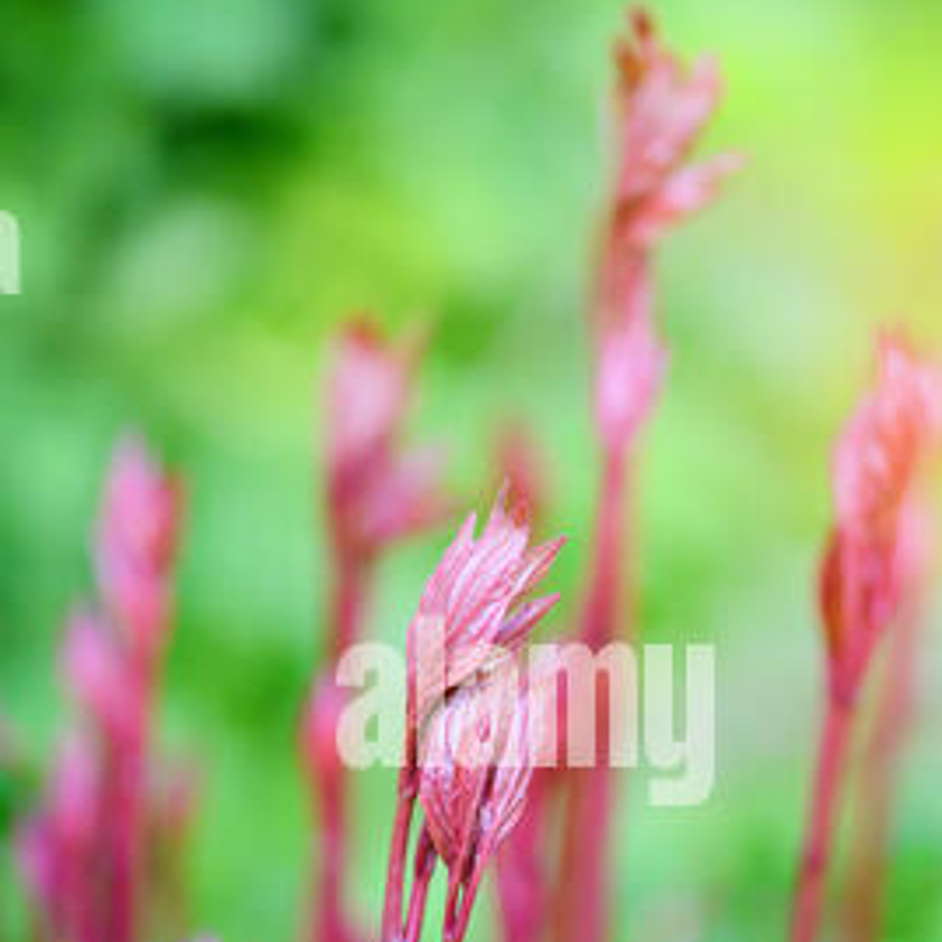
The longest visible dimension of the pink leaf bud seen at 880,506 is 6.8 centimetres.
As the crow flies, the pink leaf bud seen at 880,506 to the tall pink sprout seen at 852,642 is 2.7 centimetres.
